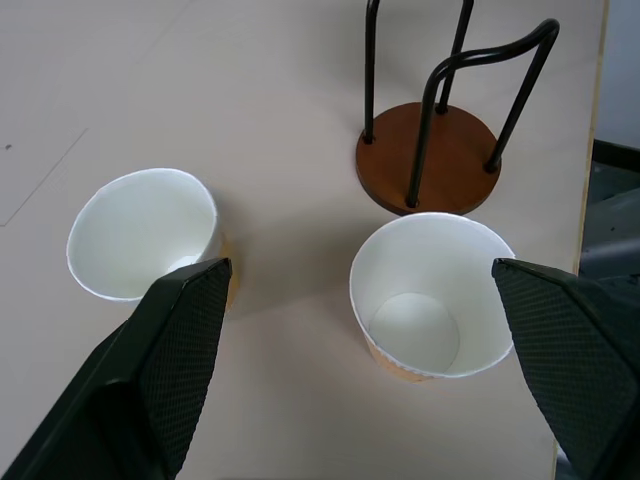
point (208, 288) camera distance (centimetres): 8.6
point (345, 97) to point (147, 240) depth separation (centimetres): 9.5
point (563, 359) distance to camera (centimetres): 7.3
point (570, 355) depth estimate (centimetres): 7.1
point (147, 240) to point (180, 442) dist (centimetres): 19.2
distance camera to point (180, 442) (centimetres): 7.1
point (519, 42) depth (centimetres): 16.6
